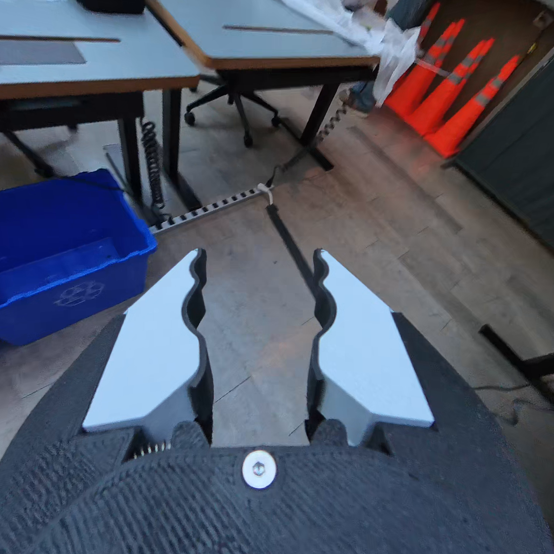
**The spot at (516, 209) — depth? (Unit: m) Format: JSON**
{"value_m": 2.38}

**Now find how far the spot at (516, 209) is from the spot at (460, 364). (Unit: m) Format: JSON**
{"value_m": 1.68}

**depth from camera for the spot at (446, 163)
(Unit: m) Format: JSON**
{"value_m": 2.56}

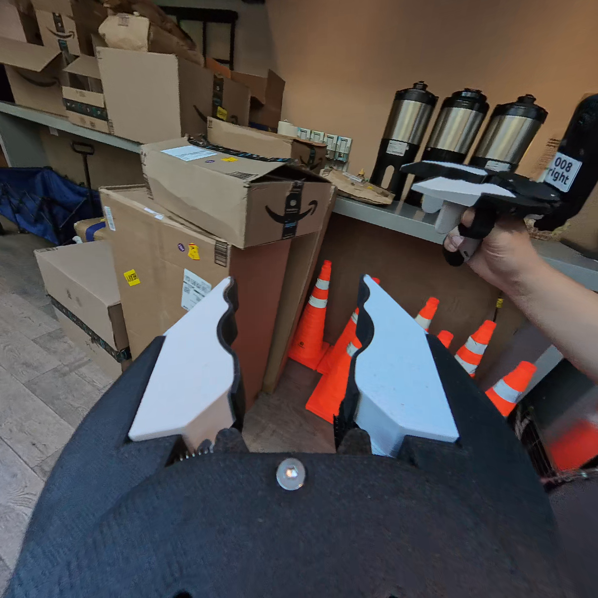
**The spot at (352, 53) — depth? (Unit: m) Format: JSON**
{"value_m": 2.86}

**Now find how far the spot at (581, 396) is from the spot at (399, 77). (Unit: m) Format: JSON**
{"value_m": 3.32}

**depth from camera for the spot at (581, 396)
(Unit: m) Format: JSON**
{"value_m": 1.02}

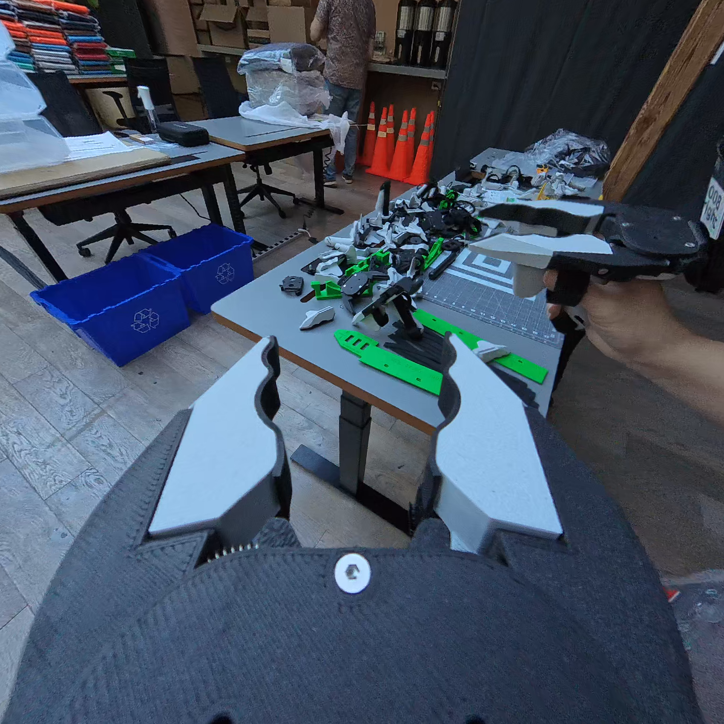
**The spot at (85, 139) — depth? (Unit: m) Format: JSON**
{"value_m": 1.67}

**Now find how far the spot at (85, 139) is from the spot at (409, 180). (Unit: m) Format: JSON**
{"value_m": 3.29}

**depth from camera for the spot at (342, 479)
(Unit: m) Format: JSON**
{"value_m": 1.09}

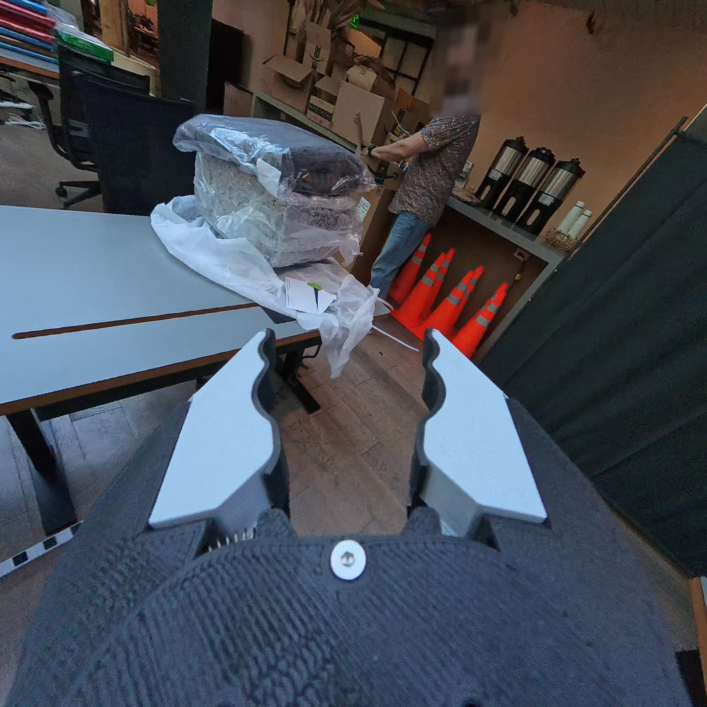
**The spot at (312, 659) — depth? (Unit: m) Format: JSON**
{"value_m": 0.04}

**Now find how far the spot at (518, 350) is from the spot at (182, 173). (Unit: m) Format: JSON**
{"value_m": 2.18}

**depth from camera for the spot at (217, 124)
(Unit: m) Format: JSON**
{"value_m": 0.90}

